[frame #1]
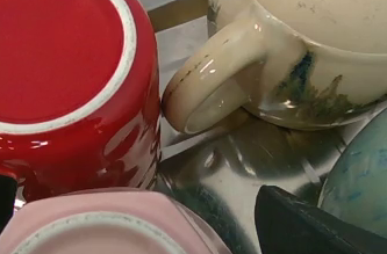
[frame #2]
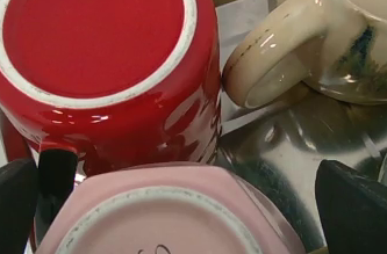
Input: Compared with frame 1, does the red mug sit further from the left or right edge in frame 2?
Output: left
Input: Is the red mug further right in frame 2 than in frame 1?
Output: yes
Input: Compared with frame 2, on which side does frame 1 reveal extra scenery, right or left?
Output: right
